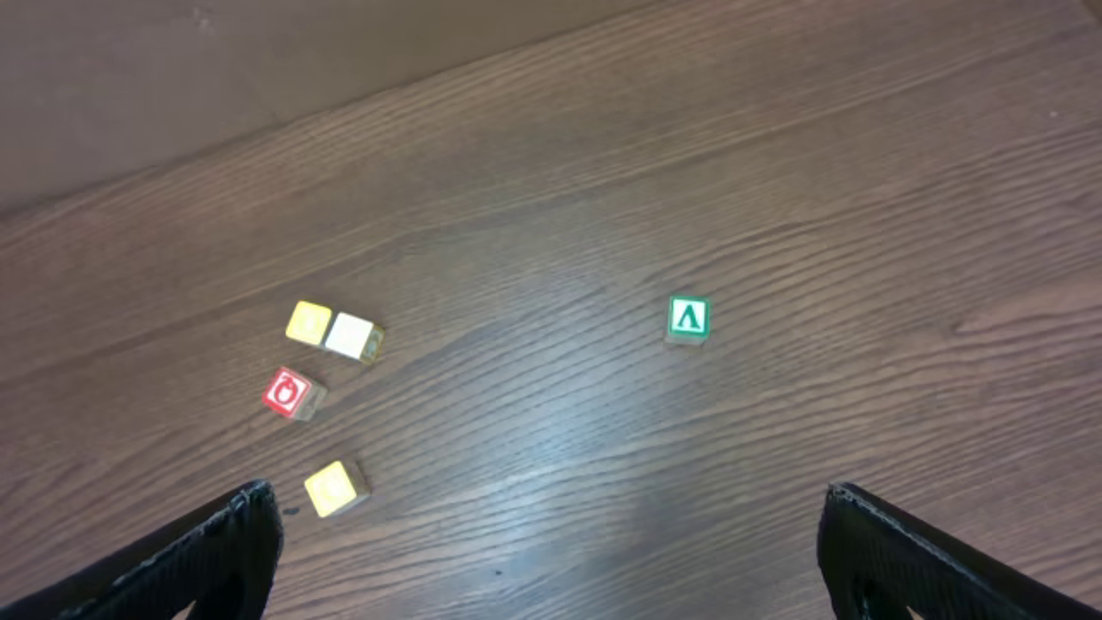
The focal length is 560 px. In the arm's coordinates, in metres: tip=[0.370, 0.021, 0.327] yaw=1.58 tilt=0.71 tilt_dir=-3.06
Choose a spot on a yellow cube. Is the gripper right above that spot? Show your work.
Yellow cube: at (338, 489)
Going straight down, the gripper lands at: (573, 477)
Error right in the image ≈ -0.168 m
Error up in the image ≈ -0.010 m
Image right, in the arm's axes = (cos(yaw), sin(yaw)) = (cos(1.58), sin(1.58)) = (-0.009, 1.000)
Image up, in the arm's axes = (-sin(yaw), cos(yaw)) = (-1.000, -0.009)
Move = error right * image right + error up * image up = -0.168 * (-0.009, 1.000) + (-0.010) * (-1.000, -0.009) = (0.012, -0.168) m
Goal = tip + move = (0.370, 0.021) + (0.012, -0.168) = (0.382, -0.147) m
Distance to move = sqrt(0.012^2 + (-0.168)^2) = 0.168 m
Lined up (within 0.02 m)? 0.168 >= 0.02, so no
